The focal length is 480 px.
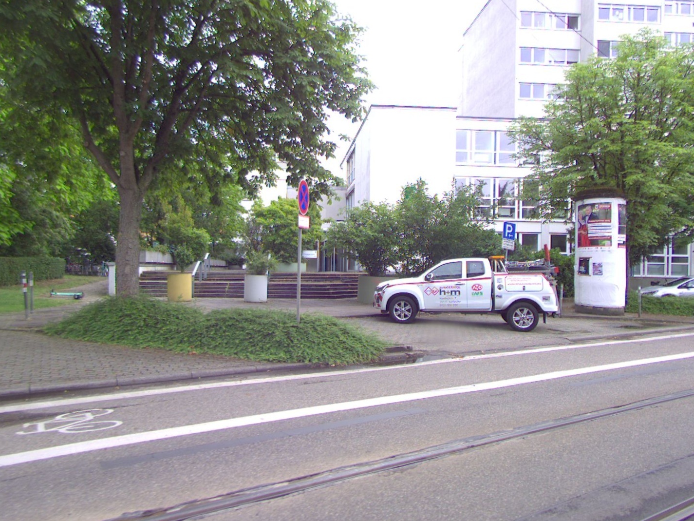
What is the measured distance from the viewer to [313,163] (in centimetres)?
998

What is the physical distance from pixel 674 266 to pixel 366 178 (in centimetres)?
2395

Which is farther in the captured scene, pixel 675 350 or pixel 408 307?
pixel 408 307

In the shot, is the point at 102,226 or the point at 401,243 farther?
the point at 102,226

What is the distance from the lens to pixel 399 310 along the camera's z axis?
1333 centimetres

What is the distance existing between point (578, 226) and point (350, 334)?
12173 millimetres

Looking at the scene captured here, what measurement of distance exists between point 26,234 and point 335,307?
17353mm

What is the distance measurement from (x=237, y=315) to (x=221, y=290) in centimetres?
1185

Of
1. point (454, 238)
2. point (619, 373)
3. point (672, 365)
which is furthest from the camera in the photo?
point (454, 238)

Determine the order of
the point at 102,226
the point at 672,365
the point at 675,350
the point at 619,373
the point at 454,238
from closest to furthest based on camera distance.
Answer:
1. the point at 619,373
2. the point at 672,365
3. the point at 675,350
4. the point at 454,238
5. the point at 102,226

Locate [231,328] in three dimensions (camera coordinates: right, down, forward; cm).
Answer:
(-209, 116, 847)

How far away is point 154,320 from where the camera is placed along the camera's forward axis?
875 cm

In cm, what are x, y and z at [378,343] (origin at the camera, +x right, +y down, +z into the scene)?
(56, 146, 879)

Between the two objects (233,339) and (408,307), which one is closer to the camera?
(233,339)

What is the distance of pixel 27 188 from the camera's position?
22394 millimetres

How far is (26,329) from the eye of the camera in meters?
8.94

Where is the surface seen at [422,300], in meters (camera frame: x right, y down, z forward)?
(2.03, 1.05, 13.25)

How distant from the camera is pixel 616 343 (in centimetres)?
1068

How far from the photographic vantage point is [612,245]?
672 inches

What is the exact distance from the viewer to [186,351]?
312 inches

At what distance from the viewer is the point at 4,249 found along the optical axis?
20.7 m

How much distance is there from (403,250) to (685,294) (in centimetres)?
1102

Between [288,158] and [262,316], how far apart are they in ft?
13.8
